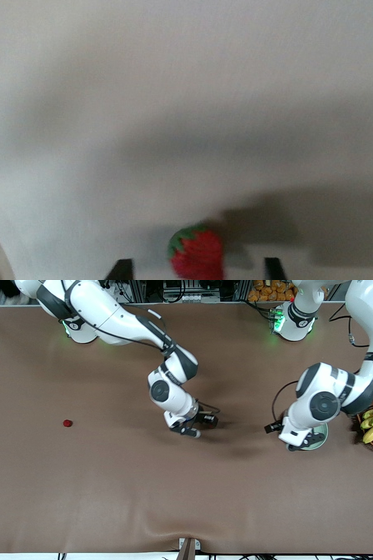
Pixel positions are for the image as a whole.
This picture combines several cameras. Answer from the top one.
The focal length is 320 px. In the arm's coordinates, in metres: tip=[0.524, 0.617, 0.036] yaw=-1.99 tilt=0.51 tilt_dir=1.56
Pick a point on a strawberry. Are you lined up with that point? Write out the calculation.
Strawberry: pixel (199, 257)
Spot straight below the gripper: (217, 251)
Error right in the picture ≈ -0.008 m
Error up in the picture ≈ -0.002 m
Picture right, in the arm's axes = (cos(yaw), sin(yaw)) = (cos(-1.99), sin(-1.99)) = (-0.407, -0.913)
Picture up, in the arm's axes = (-sin(yaw), cos(yaw)) = (0.913, -0.407)
Move = error right · picture right + error up · picture up = -0.008 · (-0.407, -0.913) + (-0.002) · (0.913, -0.407) = (0.001, 0.008) m
Target = tip + move = (0.524, 0.617) + (0.001, 0.008) = (0.525, 0.625) m
Length of the move = √(0.001² + 0.008²) = 0.008 m
Lined up (within 0.02 m)? 0.008 < 0.02, so yes
